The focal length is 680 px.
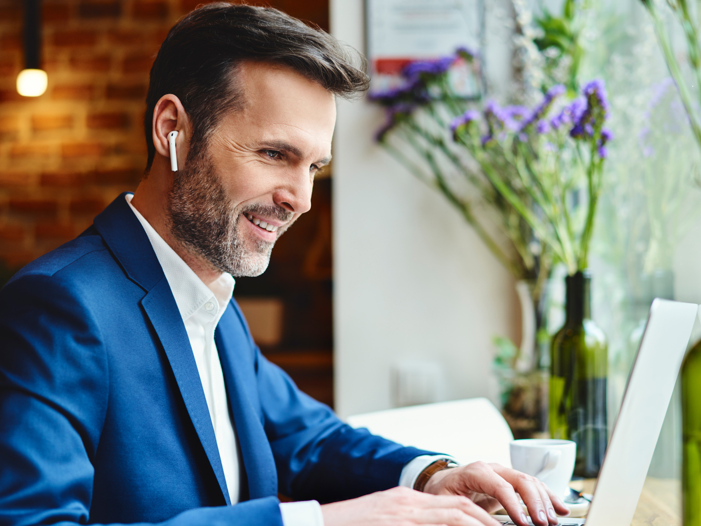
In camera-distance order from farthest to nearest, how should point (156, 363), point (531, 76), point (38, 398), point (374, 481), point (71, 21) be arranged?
point (71, 21) → point (531, 76) → point (374, 481) → point (156, 363) → point (38, 398)

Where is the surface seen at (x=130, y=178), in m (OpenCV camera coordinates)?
(-0.98, -0.38, 3.07)

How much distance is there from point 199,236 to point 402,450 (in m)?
0.47

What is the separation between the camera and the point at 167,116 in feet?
3.55

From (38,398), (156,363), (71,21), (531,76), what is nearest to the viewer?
(38,398)

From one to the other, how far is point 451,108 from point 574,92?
34cm

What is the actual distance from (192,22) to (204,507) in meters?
0.74

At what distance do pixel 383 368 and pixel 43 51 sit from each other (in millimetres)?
2267

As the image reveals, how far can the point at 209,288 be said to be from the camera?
1.13 meters

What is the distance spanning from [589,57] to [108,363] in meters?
1.37

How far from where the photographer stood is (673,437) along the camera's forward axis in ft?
3.84

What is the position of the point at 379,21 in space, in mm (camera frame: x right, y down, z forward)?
(78, -638, 1805)

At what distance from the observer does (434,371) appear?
1755 mm

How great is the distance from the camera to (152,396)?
91cm

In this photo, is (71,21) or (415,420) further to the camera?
(71,21)

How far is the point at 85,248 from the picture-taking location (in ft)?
3.15

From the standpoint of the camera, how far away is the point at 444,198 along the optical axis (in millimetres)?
1799

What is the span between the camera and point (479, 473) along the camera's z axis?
35.9 inches

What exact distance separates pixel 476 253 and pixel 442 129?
337 millimetres

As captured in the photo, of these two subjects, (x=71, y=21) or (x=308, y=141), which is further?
(x=71, y=21)

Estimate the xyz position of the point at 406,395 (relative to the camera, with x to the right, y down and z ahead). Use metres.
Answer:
(0.14, 0.34, 1.77)

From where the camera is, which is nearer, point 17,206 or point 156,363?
point 156,363

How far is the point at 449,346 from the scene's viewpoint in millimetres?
1779
